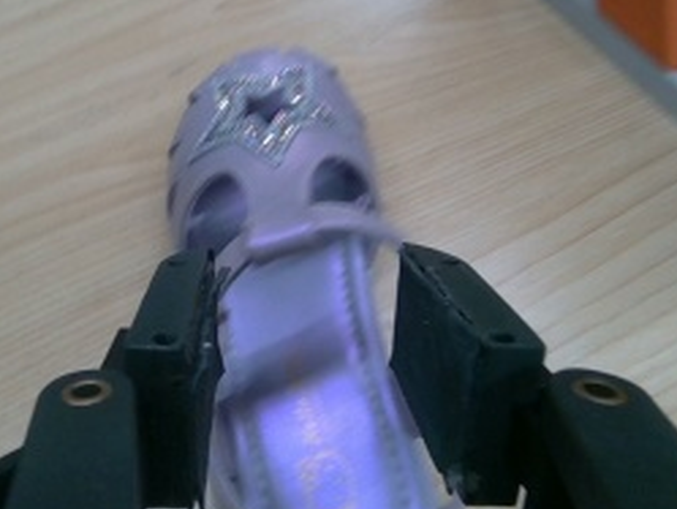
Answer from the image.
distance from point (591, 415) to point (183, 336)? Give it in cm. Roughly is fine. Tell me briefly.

The straight-line distance between point (591, 415) and point (183, 336) is 5 cm.

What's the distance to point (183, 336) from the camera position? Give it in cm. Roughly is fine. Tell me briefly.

Point (183, 336) lies at roughly 7 cm from the camera.

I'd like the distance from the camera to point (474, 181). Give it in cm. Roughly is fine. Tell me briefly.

The z-distance from the camera to point (474, 181) is 22 cm.

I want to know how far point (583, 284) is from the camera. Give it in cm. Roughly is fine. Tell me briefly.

Point (583, 284) lies at roughly 21 cm from the camera.

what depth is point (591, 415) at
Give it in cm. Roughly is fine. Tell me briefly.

The distance from the camera to point (591, 415) is 7 cm.

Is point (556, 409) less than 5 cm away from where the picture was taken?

No.

